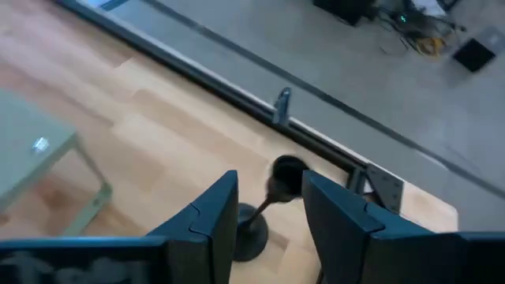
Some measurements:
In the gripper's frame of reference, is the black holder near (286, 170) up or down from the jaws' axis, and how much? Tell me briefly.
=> Move the gripper 2.8 cm down.
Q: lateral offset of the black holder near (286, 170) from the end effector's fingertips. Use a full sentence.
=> The arm's lateral step to align the jaws with the black holder near (286, 170) is 1.3 cm to the right.
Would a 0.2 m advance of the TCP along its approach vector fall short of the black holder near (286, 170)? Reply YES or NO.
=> NO
